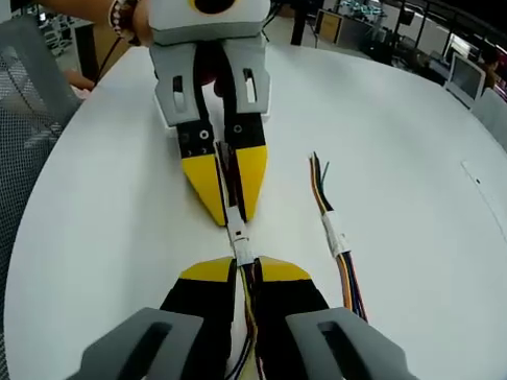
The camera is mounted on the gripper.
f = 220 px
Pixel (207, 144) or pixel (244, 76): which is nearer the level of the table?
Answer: pixel (207, 144)
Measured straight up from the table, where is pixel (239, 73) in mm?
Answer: 76
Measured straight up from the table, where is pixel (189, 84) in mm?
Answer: 70
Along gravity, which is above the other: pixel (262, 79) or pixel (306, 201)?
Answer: pixel (262, 79)
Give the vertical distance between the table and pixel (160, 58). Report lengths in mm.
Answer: 85
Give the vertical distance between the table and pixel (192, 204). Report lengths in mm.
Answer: 0
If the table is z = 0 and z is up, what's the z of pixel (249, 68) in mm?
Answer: 79
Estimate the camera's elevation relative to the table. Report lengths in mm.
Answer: 133
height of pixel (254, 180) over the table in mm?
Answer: 27
